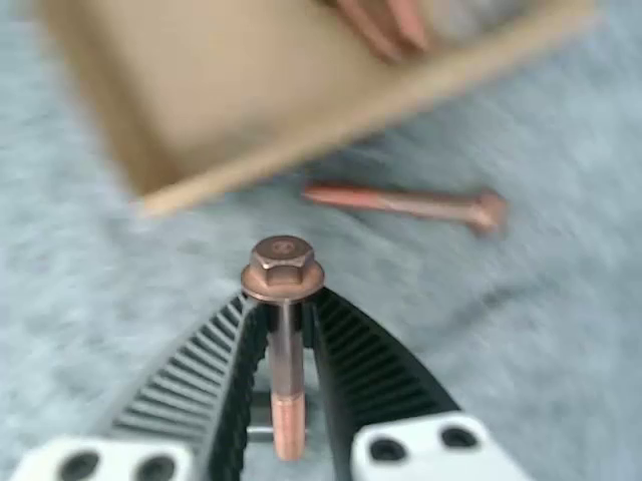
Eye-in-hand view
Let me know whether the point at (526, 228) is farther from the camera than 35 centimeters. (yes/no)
No
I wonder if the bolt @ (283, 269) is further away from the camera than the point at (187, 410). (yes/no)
Yes
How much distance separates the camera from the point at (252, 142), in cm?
Looks like 15.8 centimeters.
